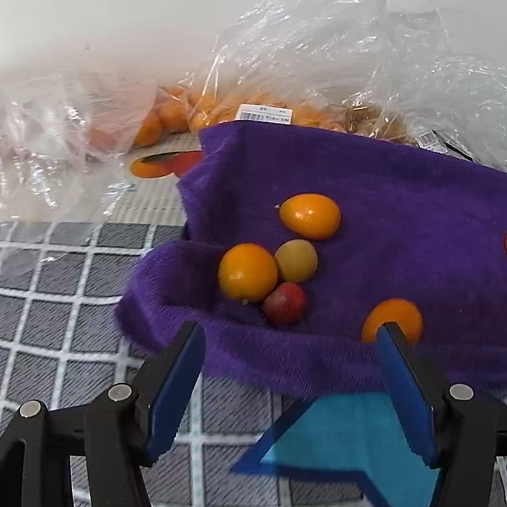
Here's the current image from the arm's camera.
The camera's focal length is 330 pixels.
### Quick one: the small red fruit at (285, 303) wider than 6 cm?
No

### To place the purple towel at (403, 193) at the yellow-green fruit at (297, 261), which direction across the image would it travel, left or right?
Left

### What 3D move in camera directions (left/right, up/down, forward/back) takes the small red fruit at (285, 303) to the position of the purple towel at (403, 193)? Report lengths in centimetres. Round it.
Right 11 cm / up 8 cm / forward 11 cm

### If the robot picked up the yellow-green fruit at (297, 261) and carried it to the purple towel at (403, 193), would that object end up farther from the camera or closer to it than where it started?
Farther

